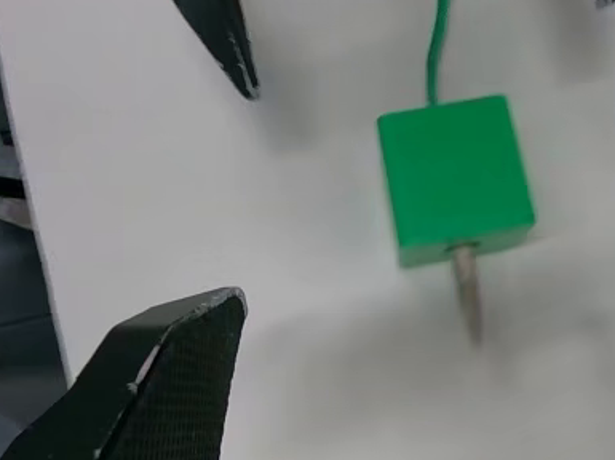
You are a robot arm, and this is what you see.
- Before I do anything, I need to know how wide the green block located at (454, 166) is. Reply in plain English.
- The width across the green block located at (454, 166) works out to 0.028 meters.
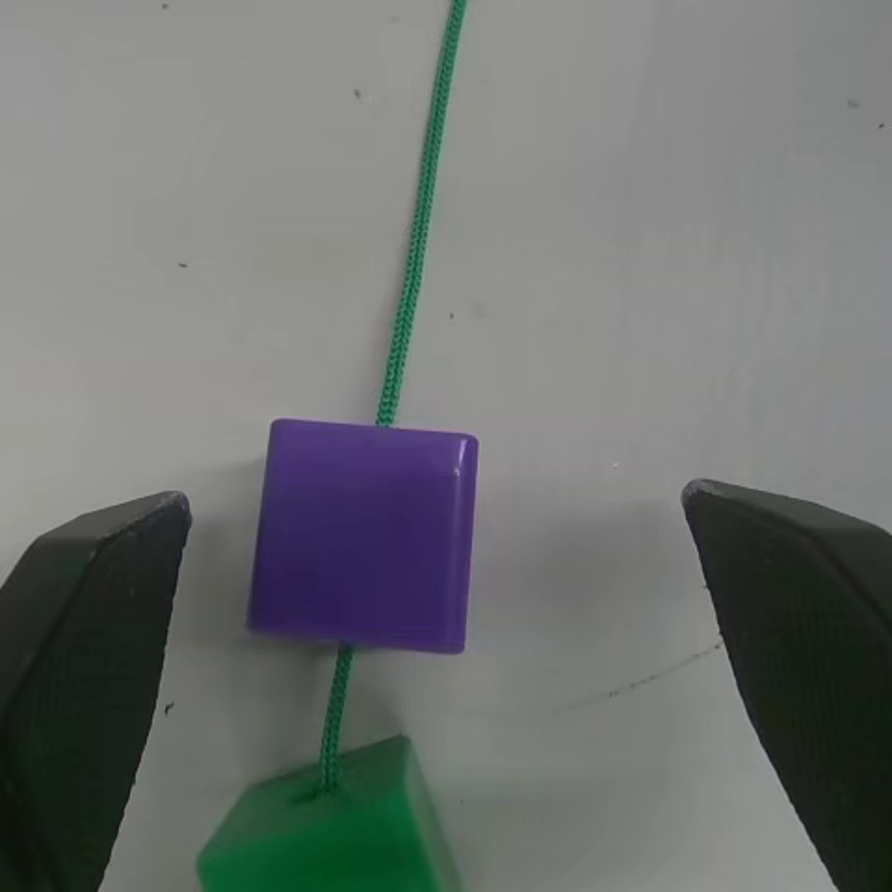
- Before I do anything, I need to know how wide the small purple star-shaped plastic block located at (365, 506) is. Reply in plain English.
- The width across the small purple star-shaped plastic block located at (365, 506) works out to 0.027 meters.
